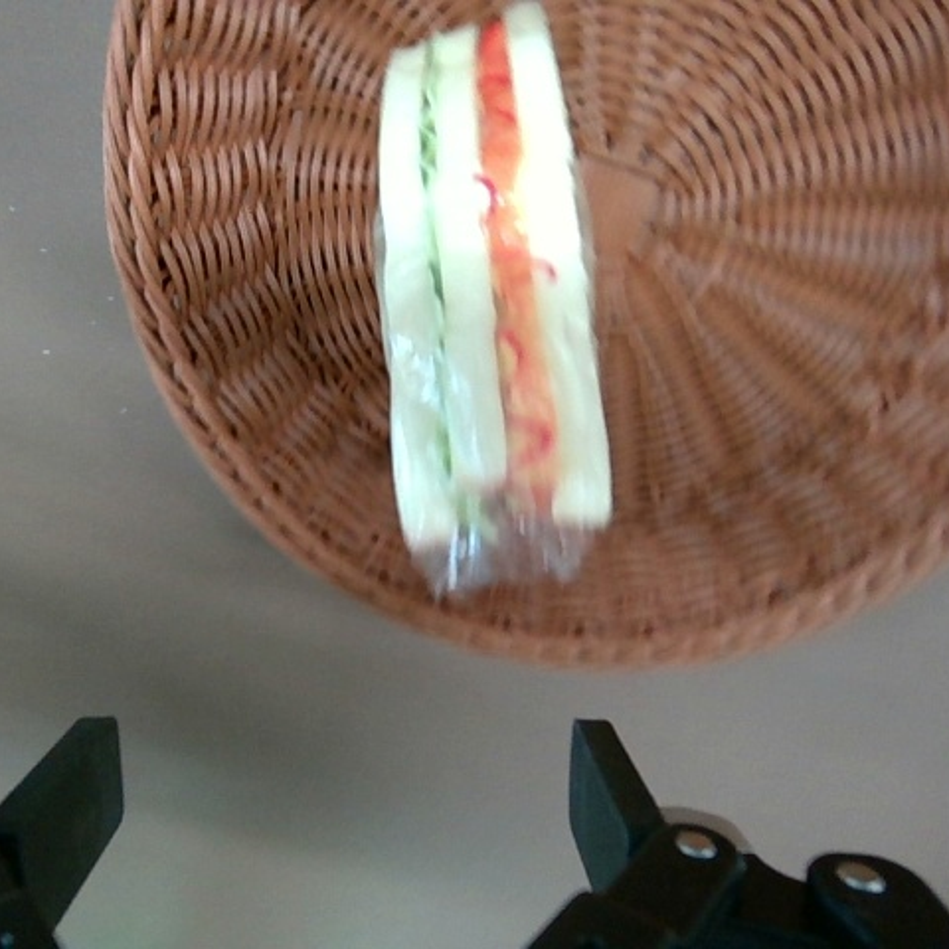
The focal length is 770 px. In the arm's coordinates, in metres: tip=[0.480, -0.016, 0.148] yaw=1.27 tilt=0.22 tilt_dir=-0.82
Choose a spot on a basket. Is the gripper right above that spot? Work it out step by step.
Basket: at (809, 169)
Where the gripper would land: (416, 485)
Gap right in the image ≈ 0.125 m
Gap up in the image ≈ 0.114 m
Image right, in the arm's axes = (cos(yaw), sin(yaw)) = (cos(1.27), sin(1.27)) = (0.296, 0.955)
Image up, in the arm's axes = (-sin(yaw), cos(yaw)) = (-0.955, 0.296)
Move = gap right × image right + gap up × image up = 0.125 × (0.296, 0.955) + 0.114 × (-0.955, 0.296) = (-0.072, 0.153) m
Goal = tip + move = (0.480, -0.016) + (-0.072, 0.153) = (0.408, 0.137) m
Length of the move = √((-0.072)² + 0.153²) = 0.169 m
Lined up (within 0.02 m)? 0.169 ≥ 0.02, so no
